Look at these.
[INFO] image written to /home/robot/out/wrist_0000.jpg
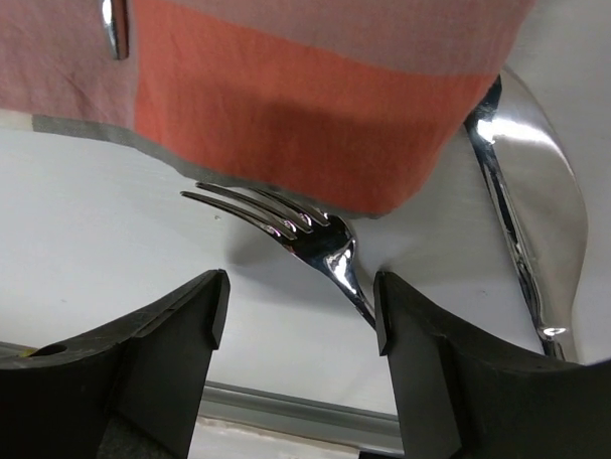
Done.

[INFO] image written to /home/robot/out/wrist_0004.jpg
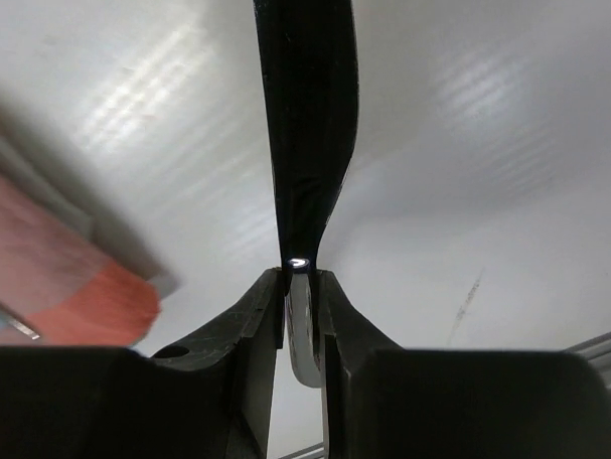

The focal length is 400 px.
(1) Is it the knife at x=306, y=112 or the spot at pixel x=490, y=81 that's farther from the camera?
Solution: spot at pixel x=490, y=81
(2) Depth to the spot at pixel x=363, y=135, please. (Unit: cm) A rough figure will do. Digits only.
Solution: 15
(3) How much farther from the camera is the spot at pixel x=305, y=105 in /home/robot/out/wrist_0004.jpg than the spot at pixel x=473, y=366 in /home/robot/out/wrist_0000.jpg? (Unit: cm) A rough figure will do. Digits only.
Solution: 3
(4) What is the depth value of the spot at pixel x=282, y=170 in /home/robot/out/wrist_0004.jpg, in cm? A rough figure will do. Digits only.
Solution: 10
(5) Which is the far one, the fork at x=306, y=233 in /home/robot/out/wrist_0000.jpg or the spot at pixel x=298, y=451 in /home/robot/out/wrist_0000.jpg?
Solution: spot at pixel x=298, y=451 in /home/robot/out/wrist_0000.jpg
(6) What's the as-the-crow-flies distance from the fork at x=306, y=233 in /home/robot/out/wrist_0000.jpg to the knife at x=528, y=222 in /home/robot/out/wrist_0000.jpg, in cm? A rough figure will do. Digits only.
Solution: 7
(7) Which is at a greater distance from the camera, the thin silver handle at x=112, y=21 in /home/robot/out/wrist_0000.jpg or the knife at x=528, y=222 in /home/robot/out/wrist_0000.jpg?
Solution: knife
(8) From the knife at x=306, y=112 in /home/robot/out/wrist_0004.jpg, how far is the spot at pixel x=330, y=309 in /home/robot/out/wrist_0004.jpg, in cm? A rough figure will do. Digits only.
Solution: 5
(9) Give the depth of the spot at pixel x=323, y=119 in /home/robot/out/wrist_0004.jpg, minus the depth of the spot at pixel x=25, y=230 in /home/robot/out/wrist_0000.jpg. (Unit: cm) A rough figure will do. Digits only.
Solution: -7
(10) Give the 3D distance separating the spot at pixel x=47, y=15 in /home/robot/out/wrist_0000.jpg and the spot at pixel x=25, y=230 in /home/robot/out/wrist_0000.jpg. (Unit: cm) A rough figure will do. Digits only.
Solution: 10
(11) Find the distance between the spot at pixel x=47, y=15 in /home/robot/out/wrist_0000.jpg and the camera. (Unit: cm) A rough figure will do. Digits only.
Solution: 9
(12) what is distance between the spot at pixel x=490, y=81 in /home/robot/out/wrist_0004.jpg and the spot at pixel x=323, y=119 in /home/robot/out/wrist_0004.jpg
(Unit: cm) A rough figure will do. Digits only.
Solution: 8
